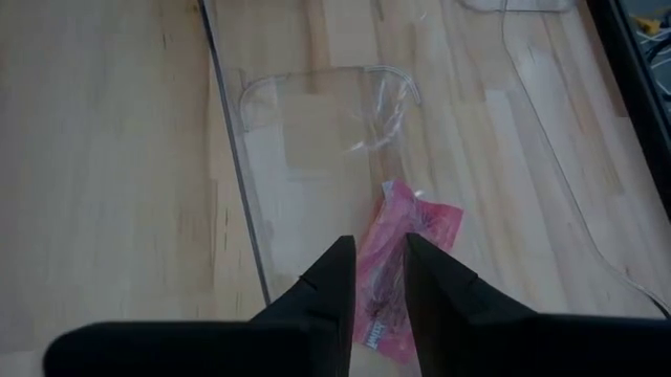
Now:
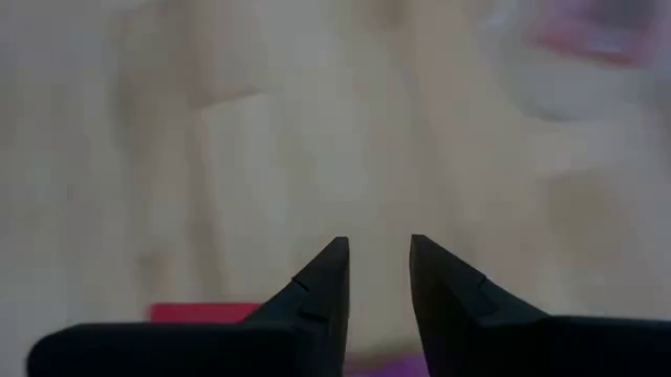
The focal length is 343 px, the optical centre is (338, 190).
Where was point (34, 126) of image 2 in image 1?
out of view
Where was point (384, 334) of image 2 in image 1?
out of view
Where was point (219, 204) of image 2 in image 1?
out of view
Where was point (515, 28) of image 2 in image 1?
hidden
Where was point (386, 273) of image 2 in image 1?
out of view
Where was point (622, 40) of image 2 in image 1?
[398, 334]
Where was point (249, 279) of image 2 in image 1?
out of view
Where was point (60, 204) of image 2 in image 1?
out of view
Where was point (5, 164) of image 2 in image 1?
out of view
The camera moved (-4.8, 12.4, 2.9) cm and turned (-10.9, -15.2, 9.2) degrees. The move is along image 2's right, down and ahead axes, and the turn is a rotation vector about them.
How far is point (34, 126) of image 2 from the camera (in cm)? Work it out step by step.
Match in image 1: out of view, so can't triangulate
Estimated depth: about 21.2 cm
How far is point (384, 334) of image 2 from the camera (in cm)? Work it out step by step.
Match in image 1: out of view, so can't triangulate
Estimated depth: about 18.2 cm
